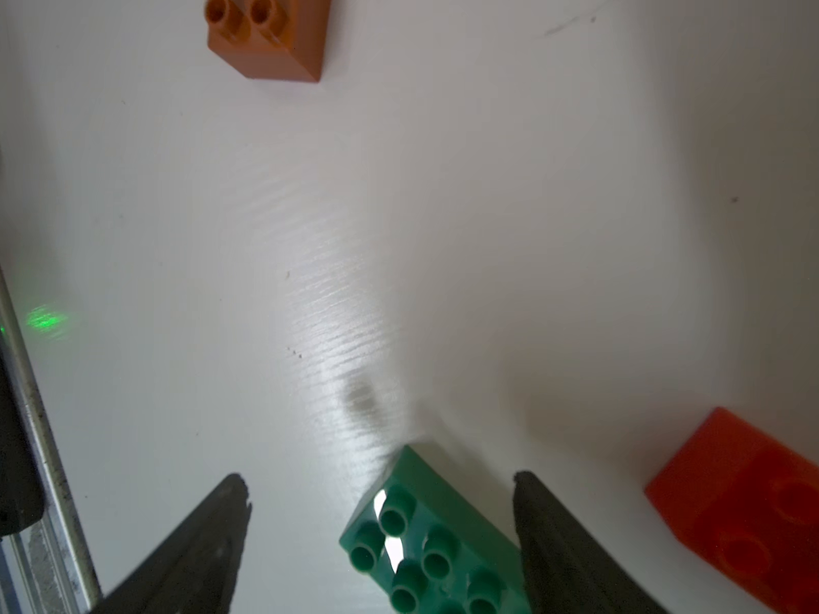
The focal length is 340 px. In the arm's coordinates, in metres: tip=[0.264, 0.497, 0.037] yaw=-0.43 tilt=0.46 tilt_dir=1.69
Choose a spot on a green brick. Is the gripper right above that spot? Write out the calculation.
Green brick: pixel (429, 535)
Going straight down, the gripper lands at: (384, 473)
Error right in the picture ≈ 0.015 m
Error up in the picture ≈ -0.015 m
Picture right, in the arm's axes = (cos(yaw), sin(yaw)) = (cos(-0.43), sin(-0.43)) = (0.909, -0.417)
Picture up, in the arm's axes = (-sin(yaw), cos(yaw)) = (0.417, 0.909)
Move = error right × picture right + error up × picture up = 0.015 × (0.909, -0.417) + (-0.015) × (0.417, 0.909) = (0.007, -0.020) m
New position = tip + move = (0.264, 0.497) + (0.007, -0.020) = (0.271, 0.477) m
Length of the move = √(0.007² + (-0.020)²) = 0.021 m
Lined up (within 0.02 m)? 0.021 ≥ 0.02, so no
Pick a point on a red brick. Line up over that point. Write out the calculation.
Red brick: pixel (752, 505)
Going straight down, the gripper lands at: (384, 473)
Error right in the picture ≈ 0.089 m
Error up in the picture ≈ 0.008 m (as if seen from straight overhead; perspective puts the point's pixel below the landing spot)
Picture right, in the arm's axes = (cos(yaw), sin(yaw)) = (cos(-0.43), sin(-0.43)) = (0.909, -0.417)
Picture up, in the arm's axes = (-sin(yaw), cos(yaw)) = (0.417, 0.909)
Move = error right × picture right + error up × picture up = 0.089 × (0.909, -0.417) + 0.008 × (0.417, 0.909) = (0.084, -0.030) m
New position = tip + move = (0.264, 0.497) + (0.084, -0.030) = (0.348, 0.467) m
Length of the move = √(0.084² + (-0.030)²) = 0.089 m
Lined up before the move (within 0.02 m)? 0.089 ≥ 0.02, so no
